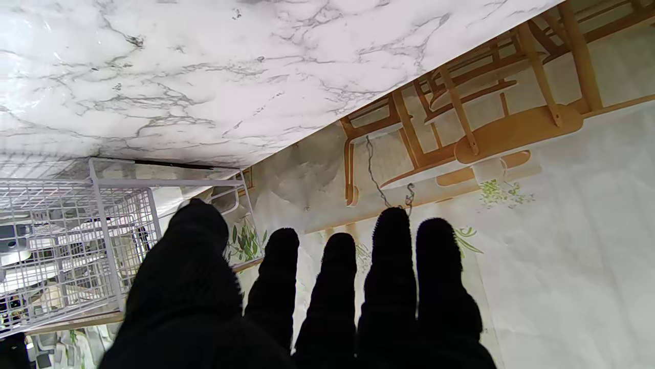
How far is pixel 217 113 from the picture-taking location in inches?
11.61

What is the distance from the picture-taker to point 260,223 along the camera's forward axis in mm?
826

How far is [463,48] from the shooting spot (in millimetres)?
298

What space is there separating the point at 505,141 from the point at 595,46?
182 mm

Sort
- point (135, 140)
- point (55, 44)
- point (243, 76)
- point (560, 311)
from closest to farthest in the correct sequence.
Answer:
point (55, 44)
point (243, 76)
point (135, 140)
point (560, 311)

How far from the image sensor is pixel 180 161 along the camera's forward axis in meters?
0.409

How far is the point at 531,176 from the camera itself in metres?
0.438

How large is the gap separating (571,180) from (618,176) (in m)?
0.050

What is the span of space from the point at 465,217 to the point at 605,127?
8.92 inches

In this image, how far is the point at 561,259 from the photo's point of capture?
406 mm

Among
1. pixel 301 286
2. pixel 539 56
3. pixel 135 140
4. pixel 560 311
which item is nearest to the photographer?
pixel 135 140

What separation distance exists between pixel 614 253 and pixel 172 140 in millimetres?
594

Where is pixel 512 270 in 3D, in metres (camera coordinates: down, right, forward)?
(0.118, 0.305, 0.444)

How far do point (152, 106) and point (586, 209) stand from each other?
22.01 inches

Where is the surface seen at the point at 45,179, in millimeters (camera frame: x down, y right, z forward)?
(-20, -336, 335)

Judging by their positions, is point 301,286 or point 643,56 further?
point 301,286

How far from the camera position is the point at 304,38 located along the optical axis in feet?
0.701

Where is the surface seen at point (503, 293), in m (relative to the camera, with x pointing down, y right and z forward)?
(0.158, 0.294, 0.449)

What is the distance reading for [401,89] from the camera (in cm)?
58.9

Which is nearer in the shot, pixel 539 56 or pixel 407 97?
pixel 539 56

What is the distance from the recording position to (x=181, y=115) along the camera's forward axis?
0.277 metres

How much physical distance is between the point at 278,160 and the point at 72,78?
60.3 centimetres
